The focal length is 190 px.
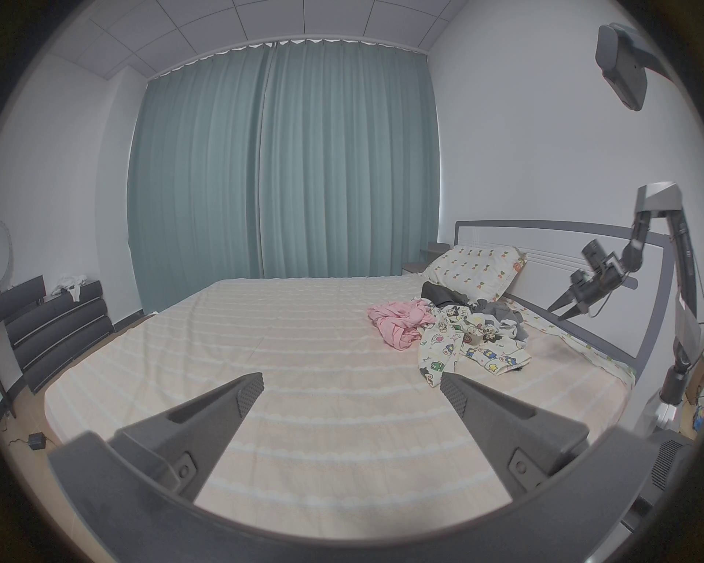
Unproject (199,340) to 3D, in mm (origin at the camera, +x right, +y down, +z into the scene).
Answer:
(-544, 213, 553)

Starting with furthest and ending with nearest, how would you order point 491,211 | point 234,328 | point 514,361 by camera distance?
point 491,211 > point 234,328 > point 514,361

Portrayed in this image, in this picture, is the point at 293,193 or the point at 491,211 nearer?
the point at 491,211

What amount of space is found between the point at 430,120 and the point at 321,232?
5.228 ft

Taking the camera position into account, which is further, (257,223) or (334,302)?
(257,223)

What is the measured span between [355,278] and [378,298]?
1.554 feet

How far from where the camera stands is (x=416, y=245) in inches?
72.63

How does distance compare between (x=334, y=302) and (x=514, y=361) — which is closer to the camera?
(x=514, y=361)

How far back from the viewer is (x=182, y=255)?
1.46m

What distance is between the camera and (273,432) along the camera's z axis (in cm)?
27.8

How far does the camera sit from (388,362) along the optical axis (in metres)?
0.49

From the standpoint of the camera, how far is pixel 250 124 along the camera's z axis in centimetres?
126.2

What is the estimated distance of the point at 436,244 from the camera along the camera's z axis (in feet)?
5.61

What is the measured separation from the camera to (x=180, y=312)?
2.512ft

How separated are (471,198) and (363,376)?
1474 millimetres

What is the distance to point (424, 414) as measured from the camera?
318 millimetres

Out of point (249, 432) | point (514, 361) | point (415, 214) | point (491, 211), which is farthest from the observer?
point (415, 214)

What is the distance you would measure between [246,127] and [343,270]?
159.6 centimetres

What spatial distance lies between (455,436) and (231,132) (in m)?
2.27

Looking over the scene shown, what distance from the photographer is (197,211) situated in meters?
1.39

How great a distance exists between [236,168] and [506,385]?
2103 mm

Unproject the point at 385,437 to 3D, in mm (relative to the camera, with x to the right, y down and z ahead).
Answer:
(61, 279, 276)

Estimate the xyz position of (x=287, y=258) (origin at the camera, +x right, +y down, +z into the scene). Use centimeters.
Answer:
(-55.8, -19.7, 161.9)
